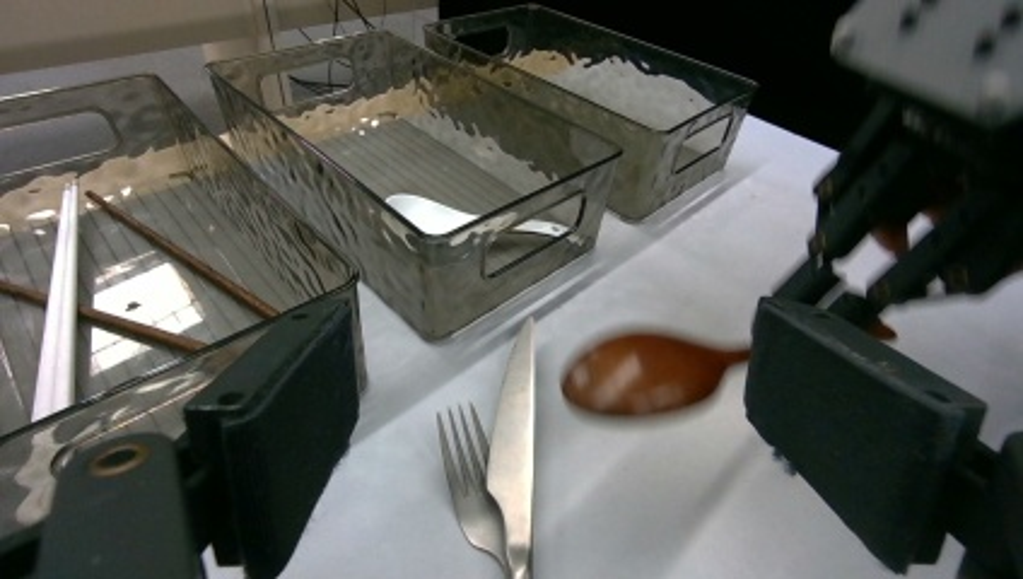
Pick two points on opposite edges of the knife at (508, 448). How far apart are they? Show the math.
True size: about 1.9 cm
Endpoints: (491, 448), (532, 448)
Size in pixels = 532 - 491 = 41 px
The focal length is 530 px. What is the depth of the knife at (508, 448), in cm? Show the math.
Distance = focal length * true size / size in pixels = 530 * 1.9 / 41 = 24.6 cm
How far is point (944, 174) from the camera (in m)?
0.18
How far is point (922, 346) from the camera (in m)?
0.33
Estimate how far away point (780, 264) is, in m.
0.38
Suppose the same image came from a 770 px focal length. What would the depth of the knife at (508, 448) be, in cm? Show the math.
Distance = focal length * true size / size in pixels = 770 * 1.9 / 41 = 35.7 cm
